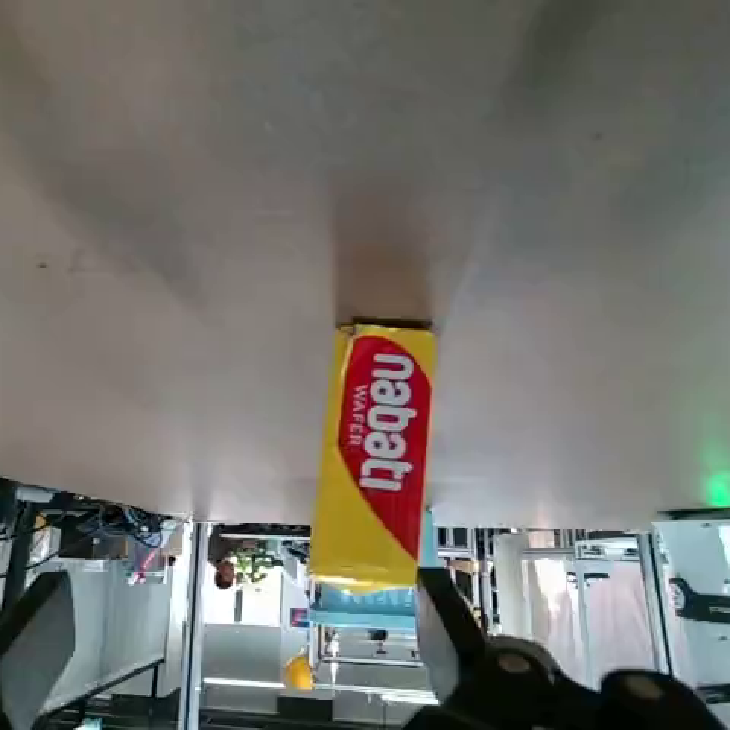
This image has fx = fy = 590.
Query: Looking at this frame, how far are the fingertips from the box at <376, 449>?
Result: Around 6.5 centimetres to the box at <376, 449>.
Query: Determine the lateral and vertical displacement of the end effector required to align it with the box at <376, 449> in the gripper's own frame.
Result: The gripper should go 4.0 centimetres to the right and 2.2 centimetres up.
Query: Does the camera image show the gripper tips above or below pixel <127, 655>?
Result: In the camera image, the gripper tips are above pixel <127, 655>.
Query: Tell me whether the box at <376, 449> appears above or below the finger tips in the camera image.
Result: In the camera image, the box at <376, 449> is above the finger tips.
